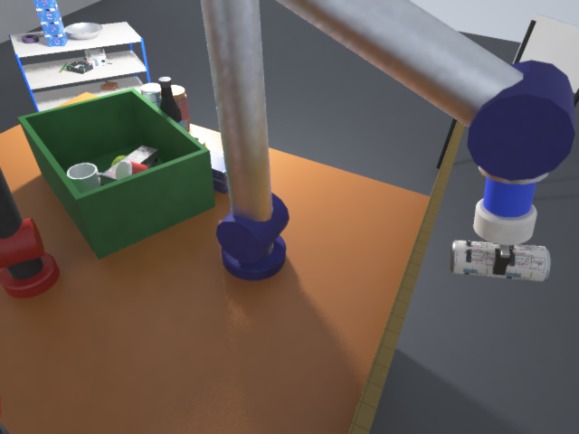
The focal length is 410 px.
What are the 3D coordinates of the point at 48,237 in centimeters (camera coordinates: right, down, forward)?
(-55.5, 4.7, 94.6)

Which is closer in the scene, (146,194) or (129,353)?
(129,353)

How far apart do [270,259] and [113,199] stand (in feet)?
1.14

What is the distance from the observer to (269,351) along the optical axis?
29.85 inches

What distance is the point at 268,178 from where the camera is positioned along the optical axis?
773 millimetres

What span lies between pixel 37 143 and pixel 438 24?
0.87 m

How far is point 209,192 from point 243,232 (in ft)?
0.84

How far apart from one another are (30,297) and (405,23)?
2.707 feet

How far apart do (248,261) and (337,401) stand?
0.32m

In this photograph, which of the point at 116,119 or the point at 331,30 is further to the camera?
the point at 116,119

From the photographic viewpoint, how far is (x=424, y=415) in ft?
4.61

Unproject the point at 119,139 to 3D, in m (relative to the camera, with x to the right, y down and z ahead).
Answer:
(-0.497, -0.227, 1.206)

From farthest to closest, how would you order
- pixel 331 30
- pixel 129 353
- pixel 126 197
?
pixel 126 197 > pixel 129 353 > pixel 331 30

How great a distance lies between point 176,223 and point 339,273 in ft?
1.34

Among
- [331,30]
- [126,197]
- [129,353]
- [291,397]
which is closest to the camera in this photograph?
[331,30]

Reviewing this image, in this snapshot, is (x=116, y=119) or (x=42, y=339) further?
(x=116, y=119)

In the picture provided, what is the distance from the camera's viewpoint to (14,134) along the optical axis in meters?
1.26

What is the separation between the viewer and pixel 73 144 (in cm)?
112.4

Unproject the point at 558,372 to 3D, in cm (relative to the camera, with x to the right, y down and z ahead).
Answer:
(101.6, 58.6, 155.2)

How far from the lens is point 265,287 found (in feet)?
2.85

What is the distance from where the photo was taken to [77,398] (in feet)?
2.22

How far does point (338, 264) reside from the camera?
0.93 m

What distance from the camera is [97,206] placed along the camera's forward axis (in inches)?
32.64
